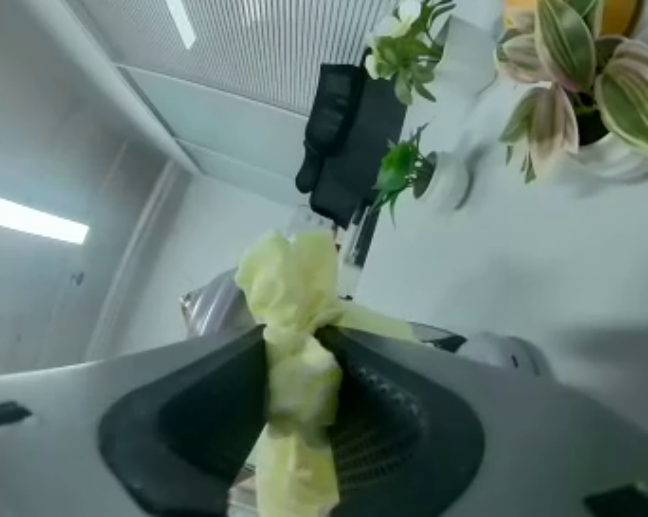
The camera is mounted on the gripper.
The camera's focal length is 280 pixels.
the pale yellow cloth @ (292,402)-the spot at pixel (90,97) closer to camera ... the pale yellow cloth @ (292,402)
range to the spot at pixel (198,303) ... 5.2 inches
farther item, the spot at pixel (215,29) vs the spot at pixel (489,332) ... the spot at pixel (215,29)
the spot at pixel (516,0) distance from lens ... 4.5 inches
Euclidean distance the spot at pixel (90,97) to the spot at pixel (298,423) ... 119.5 inches
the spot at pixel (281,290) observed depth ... 3.6 inches
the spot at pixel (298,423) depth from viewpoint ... 3.2 inches
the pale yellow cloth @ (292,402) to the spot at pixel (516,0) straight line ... 9.3 inches
